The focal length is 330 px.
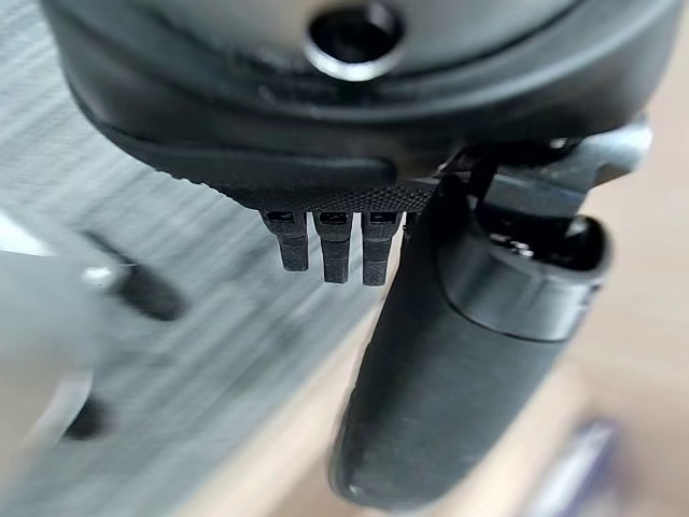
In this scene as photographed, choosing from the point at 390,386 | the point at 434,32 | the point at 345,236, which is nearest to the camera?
the point at 434,32

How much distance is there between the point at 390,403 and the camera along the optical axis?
0.063 metres

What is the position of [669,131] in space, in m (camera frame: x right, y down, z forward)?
(0.193, -0.087, 0.202)

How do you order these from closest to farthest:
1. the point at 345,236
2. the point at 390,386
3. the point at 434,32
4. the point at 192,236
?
the point at 434,32 < the point at 390,386 < the point at 345,236 < the point at 192,236

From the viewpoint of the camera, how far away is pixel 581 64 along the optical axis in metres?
0.041

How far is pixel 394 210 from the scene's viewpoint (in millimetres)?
98

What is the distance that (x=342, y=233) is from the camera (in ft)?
0.469

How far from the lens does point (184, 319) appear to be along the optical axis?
1.657 ft

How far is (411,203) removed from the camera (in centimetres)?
9.0

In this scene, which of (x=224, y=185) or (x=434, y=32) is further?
(x=224, y=185)

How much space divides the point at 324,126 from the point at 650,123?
25.8 centimetres

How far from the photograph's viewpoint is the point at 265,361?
1.887 ft

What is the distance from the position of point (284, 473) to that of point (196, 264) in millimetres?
382

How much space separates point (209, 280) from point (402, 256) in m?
0.513

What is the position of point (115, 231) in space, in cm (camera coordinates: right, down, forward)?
(-33.3, -5.5, 44.5)

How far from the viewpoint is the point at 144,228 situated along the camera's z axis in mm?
461

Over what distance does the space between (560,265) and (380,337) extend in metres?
0.033

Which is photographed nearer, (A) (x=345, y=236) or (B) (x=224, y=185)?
(B) (x=224, y=185)

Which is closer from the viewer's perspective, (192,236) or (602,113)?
(602,113)

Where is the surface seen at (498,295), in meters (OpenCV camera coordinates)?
(0.020, 0.004, 0.047)

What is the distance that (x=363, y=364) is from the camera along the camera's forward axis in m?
0.070

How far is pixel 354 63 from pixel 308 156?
1.6 centimetres

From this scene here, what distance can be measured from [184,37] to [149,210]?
503mm
